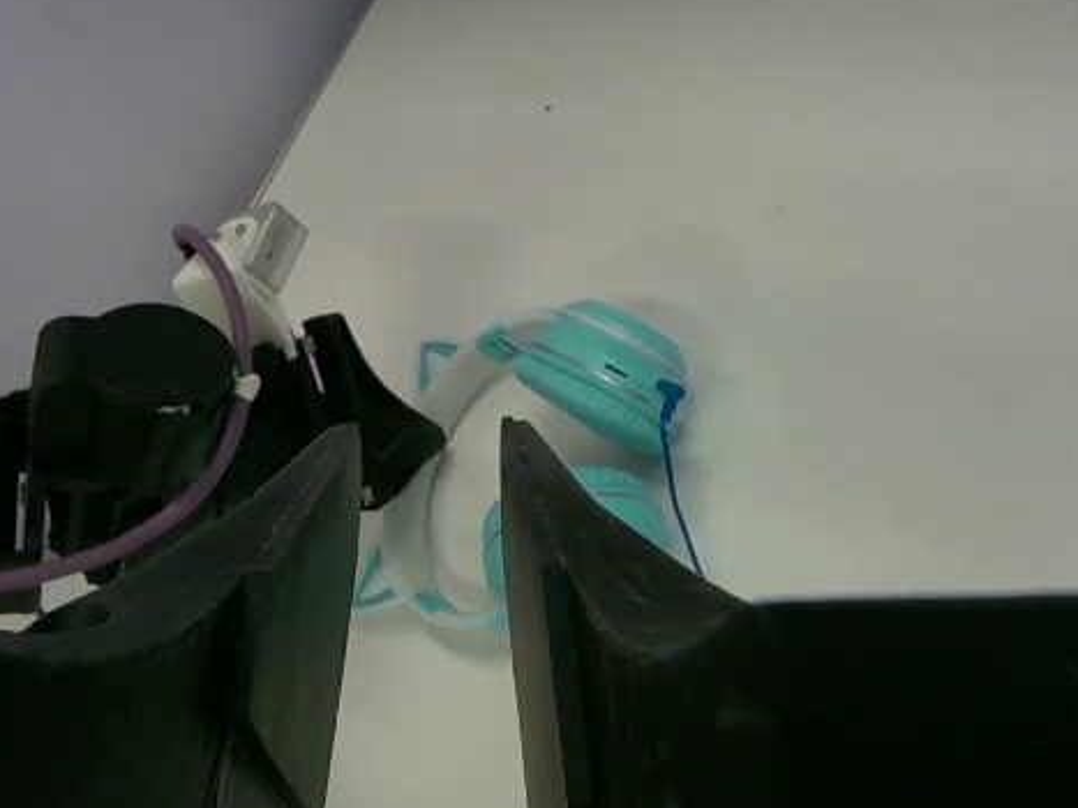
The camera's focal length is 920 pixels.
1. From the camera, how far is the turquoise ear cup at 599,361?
41.3 cm
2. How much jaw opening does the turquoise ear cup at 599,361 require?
6.3 cm
